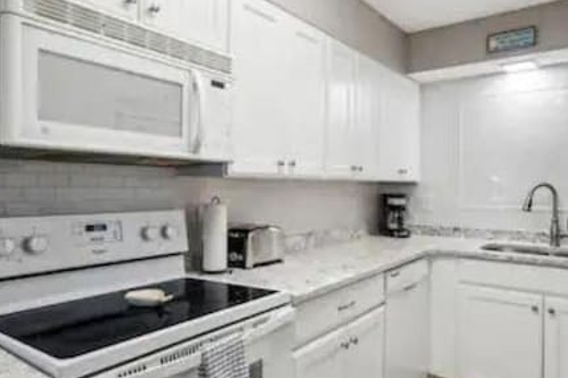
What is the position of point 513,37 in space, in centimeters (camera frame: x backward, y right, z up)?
(-285, 144, 95)

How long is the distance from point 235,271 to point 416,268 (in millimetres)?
1161

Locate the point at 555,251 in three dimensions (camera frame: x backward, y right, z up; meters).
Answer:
(-2.83, 1.72, -0.40)

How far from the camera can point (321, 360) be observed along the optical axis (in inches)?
69.8

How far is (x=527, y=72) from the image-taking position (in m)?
3.07

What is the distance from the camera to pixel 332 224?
2.97 meters

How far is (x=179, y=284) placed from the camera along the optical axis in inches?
68.2

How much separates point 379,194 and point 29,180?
99.1 inches

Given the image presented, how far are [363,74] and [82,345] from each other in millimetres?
2218

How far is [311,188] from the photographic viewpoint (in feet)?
9.13

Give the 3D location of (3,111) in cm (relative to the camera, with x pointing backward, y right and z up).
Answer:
(-116, -68, 19)

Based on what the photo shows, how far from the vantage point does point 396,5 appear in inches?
113

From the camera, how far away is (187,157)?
161 centimetres

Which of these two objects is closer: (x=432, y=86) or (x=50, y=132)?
(x=50, y=132)

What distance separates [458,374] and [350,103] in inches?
69.0

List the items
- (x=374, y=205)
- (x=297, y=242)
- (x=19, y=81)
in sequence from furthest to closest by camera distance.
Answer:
1. (x=374, y=205)
2. (x=297, y=242)
3. (x=19, y=81)

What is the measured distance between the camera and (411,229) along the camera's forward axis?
3.54 m

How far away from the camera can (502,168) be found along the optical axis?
10.4ft

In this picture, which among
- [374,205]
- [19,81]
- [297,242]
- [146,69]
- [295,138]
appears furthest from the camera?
[374,205]

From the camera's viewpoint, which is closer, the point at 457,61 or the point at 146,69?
the point at 146,69

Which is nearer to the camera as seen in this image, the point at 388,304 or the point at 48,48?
the point at 48,48

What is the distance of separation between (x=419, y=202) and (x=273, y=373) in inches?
92.5

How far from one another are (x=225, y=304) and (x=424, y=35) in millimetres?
2610
